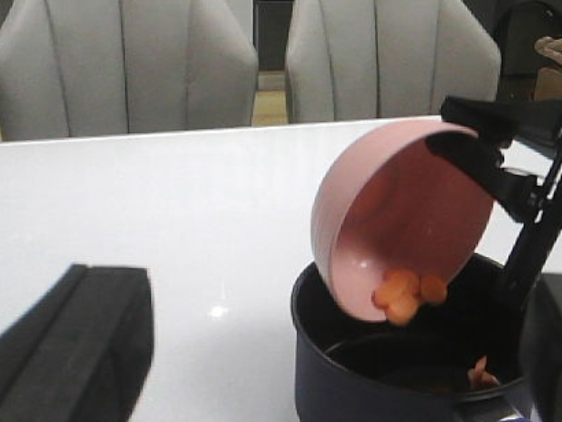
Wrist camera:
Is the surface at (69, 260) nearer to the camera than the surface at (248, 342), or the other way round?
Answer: surface at (248, 342)
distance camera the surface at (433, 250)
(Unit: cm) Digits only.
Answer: 45.4
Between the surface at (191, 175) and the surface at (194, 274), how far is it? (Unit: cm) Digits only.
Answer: 21.7
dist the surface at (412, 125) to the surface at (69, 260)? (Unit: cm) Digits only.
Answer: 38.8
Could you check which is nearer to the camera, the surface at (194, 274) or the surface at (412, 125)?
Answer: surface at (412, 125)
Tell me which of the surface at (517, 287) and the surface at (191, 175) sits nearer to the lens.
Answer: surface at (517, 287)
